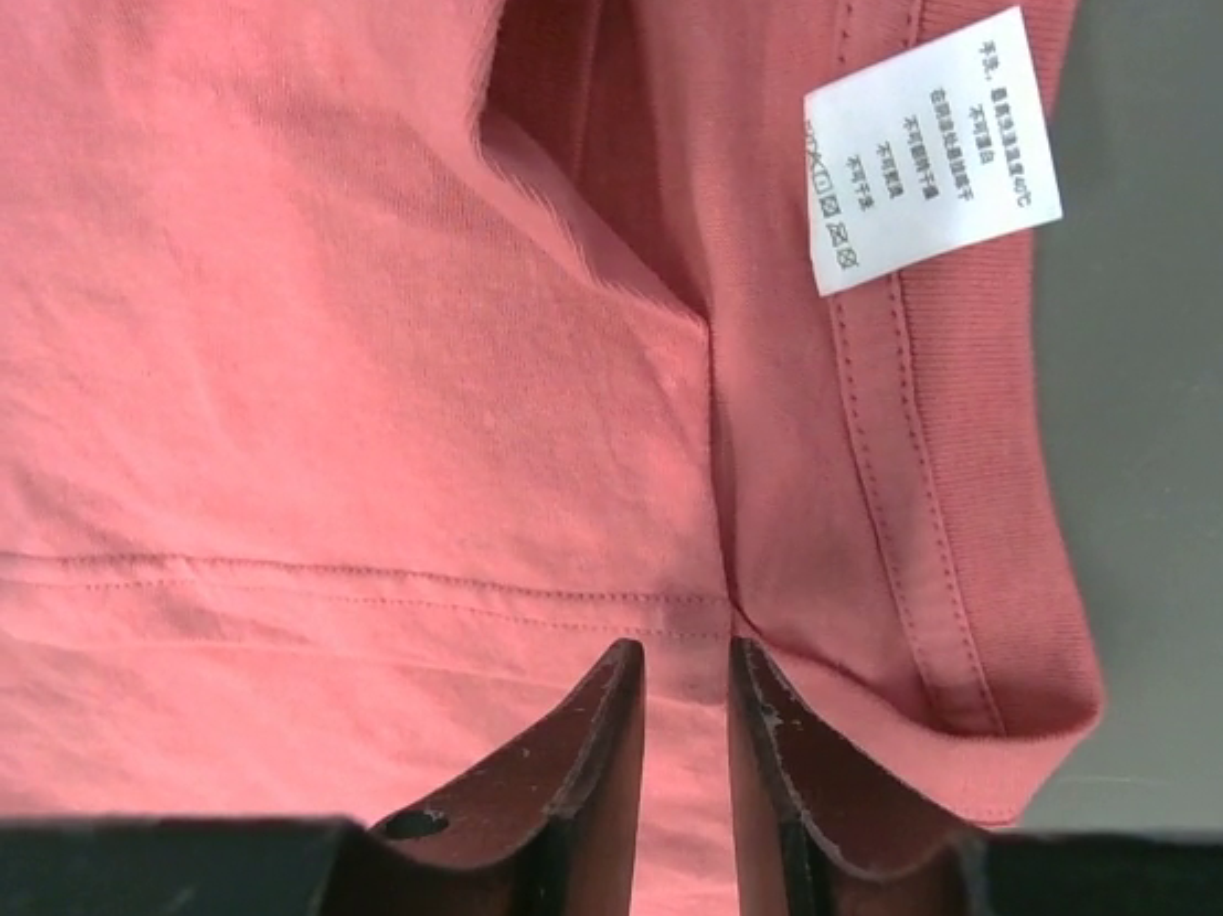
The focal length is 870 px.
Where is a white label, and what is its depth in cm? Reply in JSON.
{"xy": [930, 142], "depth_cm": 11.5}
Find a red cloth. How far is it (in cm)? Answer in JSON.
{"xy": [429, 371], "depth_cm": 14.9}
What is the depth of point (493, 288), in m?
0.139
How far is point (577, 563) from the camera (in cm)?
15.9
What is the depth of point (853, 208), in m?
0.121
